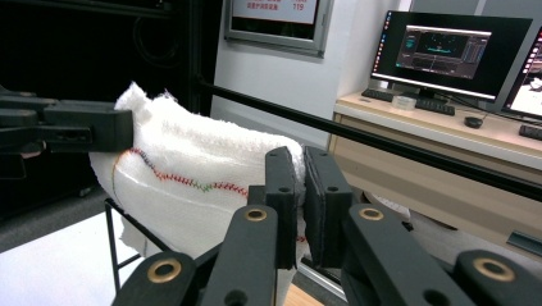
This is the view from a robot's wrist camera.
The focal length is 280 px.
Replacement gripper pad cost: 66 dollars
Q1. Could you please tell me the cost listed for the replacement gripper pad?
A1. 66 dollars

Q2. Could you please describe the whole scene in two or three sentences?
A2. A black gripper in the foreground is close to a white cloth with a line of colourful stitching, which is also held by another black gripper on the left. Behind them, a black bar crosses the view in front of a desk with monitors and keyboards. A framed sign with red text hangs on the pale wall.

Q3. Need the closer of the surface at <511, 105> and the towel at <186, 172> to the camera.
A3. The towel at <186, 172>.

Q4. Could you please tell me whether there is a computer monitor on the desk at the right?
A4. Yes, there is a computer monitor on the desk.

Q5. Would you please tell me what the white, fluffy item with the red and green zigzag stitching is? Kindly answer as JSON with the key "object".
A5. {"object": "towel"}

